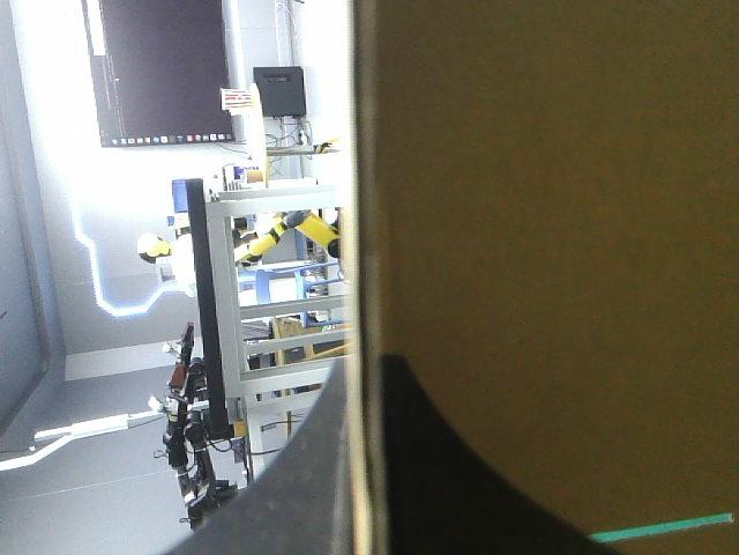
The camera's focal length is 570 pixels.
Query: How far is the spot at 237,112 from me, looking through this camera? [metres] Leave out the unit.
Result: 3.423
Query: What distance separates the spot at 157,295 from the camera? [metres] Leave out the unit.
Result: 5.668
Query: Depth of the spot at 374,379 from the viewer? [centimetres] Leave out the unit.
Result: 10.5
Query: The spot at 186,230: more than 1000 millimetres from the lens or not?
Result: Yes
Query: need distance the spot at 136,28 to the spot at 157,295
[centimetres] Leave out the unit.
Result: 247.2
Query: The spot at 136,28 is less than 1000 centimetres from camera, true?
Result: Yes
